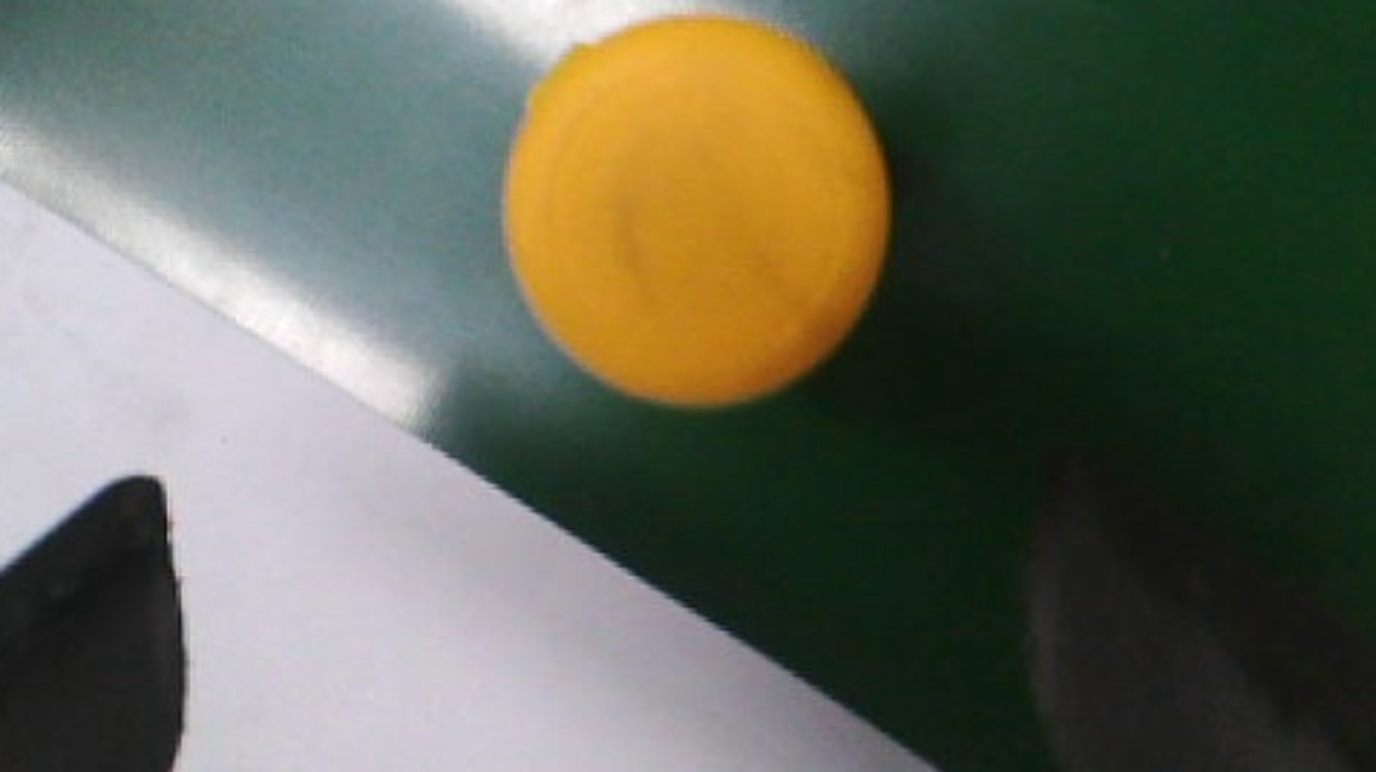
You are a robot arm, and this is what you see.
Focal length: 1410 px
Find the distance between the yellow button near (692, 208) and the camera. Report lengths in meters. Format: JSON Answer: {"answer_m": 0.155}
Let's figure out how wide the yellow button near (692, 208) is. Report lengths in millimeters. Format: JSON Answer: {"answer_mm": 44}
